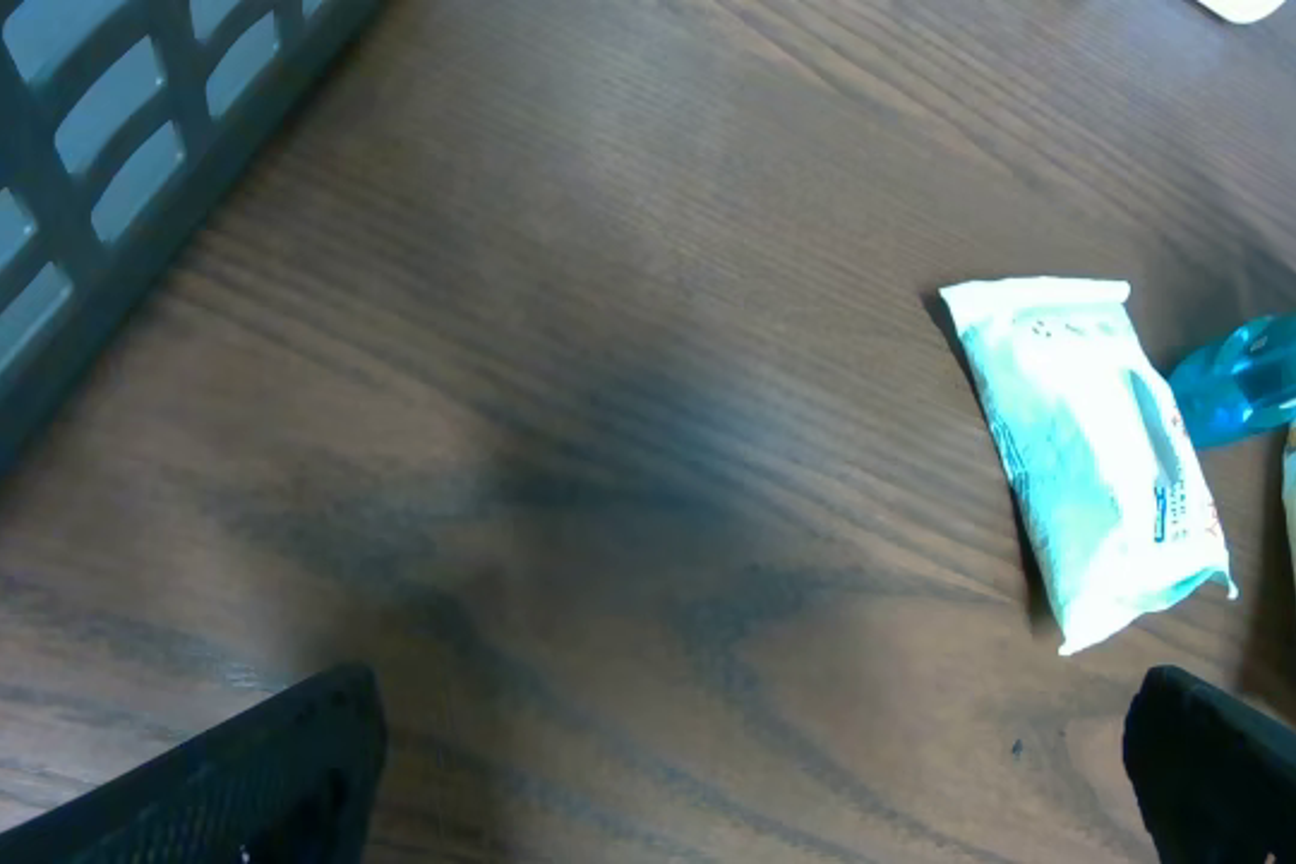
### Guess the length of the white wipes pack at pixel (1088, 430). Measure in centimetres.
~11.2 cm

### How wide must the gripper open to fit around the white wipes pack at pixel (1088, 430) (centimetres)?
~5.7 cm

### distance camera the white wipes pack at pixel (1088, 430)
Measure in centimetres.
~23.8 cm

